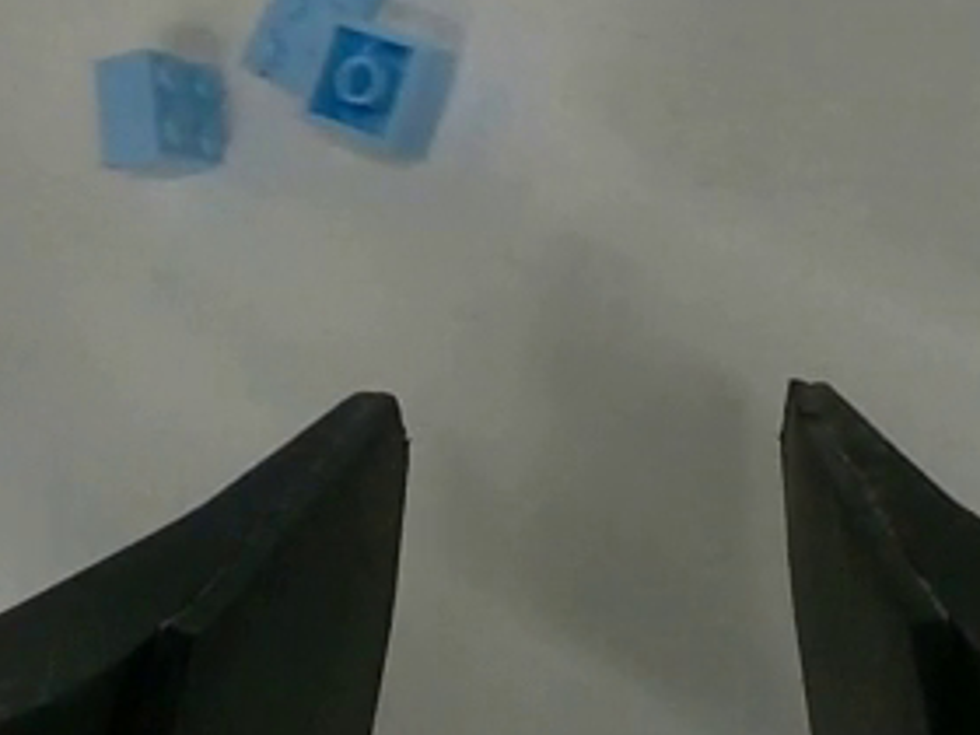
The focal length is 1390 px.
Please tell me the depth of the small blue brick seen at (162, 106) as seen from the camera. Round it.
20 cm
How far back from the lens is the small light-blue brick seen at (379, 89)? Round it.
19 cm
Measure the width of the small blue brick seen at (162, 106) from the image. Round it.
2 cm
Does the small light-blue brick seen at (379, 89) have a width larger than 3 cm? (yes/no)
no
